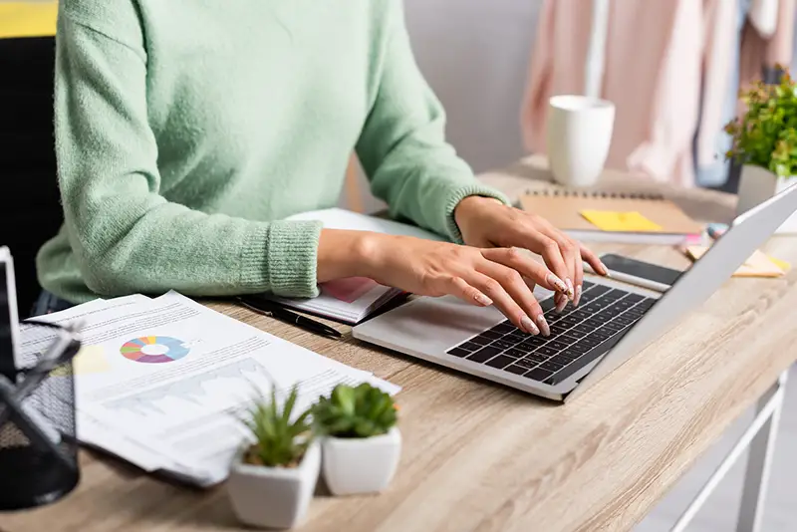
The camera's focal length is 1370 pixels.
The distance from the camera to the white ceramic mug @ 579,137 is 171 centimeters.
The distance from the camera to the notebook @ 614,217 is 160 centimeters.
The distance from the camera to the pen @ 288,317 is 126 centimeters.
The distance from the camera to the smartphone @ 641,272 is 143 centimeters.
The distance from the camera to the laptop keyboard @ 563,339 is 123 centimeters.
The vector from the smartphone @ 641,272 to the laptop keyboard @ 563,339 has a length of 23 centimeters.
